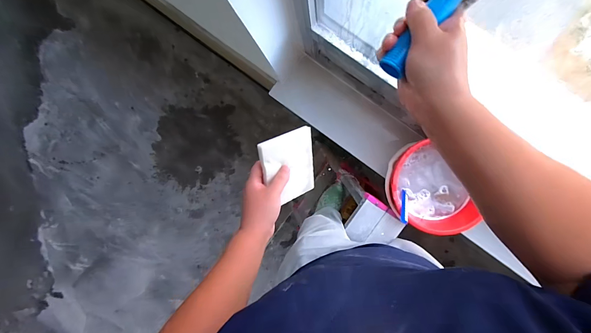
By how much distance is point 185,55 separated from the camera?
81.06 inches

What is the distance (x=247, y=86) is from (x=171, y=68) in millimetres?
587

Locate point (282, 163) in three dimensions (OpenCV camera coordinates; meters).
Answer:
(-0.021, -0.004, 0.465)

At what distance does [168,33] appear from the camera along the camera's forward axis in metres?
2.058

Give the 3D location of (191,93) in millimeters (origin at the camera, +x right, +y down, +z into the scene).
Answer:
(-782, -549, 2124)

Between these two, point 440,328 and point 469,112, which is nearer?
point 440,328

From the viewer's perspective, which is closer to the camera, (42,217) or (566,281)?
(566,281)

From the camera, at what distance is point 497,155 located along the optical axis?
0.871ft

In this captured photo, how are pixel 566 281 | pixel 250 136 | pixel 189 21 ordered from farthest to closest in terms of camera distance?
pixel 250 136, pixel 189 21, pixel 566 281

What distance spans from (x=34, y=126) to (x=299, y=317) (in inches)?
108.72

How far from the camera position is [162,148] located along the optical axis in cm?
210.2

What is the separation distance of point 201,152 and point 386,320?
1.918 metres

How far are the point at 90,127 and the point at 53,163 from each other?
476mm

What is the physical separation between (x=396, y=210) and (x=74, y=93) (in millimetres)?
2414

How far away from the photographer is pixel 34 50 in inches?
81.72

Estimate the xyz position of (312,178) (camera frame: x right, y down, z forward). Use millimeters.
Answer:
(31, 22, 520)

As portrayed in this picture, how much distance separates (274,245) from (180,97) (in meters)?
1.308

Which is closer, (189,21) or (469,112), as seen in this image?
(469,112)

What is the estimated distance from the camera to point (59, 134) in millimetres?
2195

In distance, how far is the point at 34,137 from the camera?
7.113 ft

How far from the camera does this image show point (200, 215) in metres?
2.125

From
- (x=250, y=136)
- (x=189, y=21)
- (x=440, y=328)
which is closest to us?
(x=440, y=328)

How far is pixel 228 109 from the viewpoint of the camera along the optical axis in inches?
77.55
